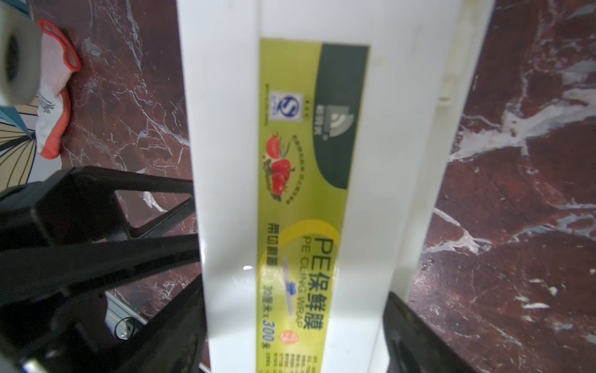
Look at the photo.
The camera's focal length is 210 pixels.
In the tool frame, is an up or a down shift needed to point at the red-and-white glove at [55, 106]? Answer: up
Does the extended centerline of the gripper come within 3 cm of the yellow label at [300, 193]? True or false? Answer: false
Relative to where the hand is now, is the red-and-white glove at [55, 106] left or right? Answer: left
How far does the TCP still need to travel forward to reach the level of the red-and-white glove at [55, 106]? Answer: 9.8 in
